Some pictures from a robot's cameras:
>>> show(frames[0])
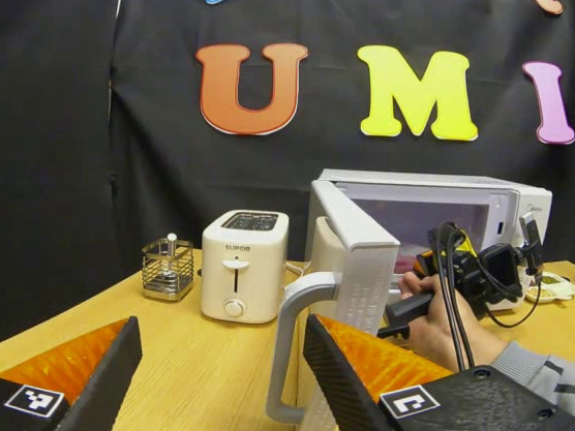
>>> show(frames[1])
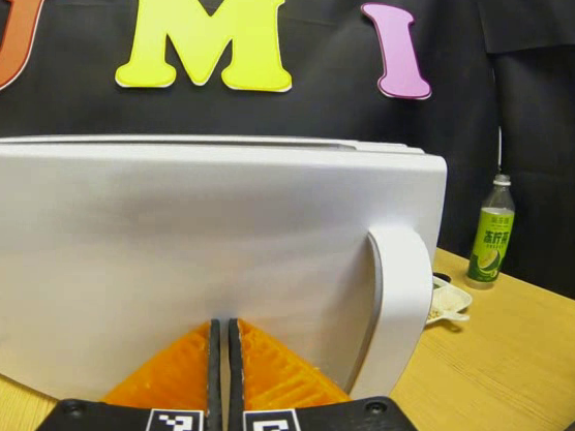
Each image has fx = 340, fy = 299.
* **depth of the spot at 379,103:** 27 in
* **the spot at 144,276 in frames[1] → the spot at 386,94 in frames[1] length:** 28 in
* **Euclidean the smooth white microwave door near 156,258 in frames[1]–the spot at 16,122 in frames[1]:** 22 in
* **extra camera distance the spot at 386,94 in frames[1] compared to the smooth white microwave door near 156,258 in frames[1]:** 22 in
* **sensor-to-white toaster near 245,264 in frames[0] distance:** 17 in
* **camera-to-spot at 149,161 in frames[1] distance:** 4 in
